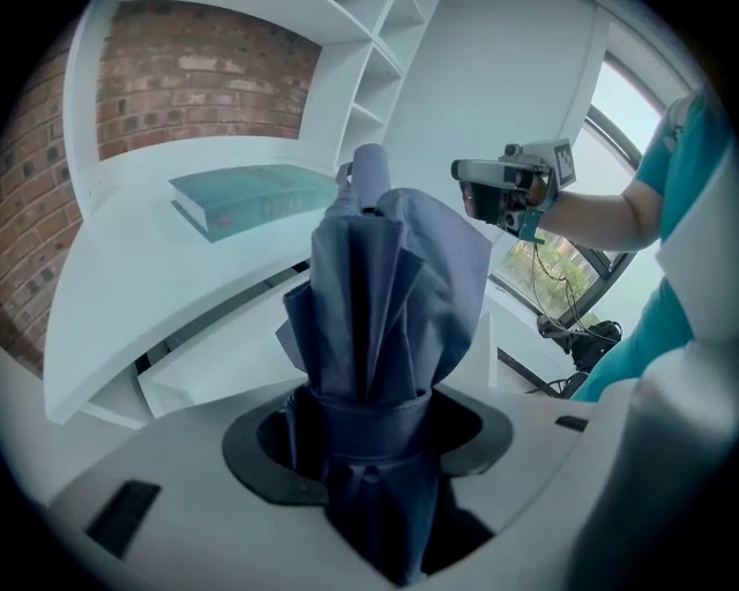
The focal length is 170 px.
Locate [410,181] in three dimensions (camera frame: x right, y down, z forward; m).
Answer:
(0.260, -0.697, 0.955)

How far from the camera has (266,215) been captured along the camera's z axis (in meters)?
0.168

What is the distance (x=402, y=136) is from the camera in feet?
2.665

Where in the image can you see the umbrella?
(382, 301)

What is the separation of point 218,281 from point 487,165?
0.282 meters

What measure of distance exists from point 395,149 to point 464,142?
0.403 metres

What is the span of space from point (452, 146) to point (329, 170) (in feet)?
2.405

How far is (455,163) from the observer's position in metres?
0.167

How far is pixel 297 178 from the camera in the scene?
0.217m

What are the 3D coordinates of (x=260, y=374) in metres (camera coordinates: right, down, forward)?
(-0.148, 0.111, 0.206)

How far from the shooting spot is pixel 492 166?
0.480 ft

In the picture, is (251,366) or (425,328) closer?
(425,328)

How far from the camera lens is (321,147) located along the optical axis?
0.516m

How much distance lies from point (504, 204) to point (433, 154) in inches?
36.13

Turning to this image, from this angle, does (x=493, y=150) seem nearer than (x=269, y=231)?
No

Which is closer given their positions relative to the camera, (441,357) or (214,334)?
(441,357)

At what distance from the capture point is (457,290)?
0.080m

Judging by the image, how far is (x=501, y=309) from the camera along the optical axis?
1.088 m
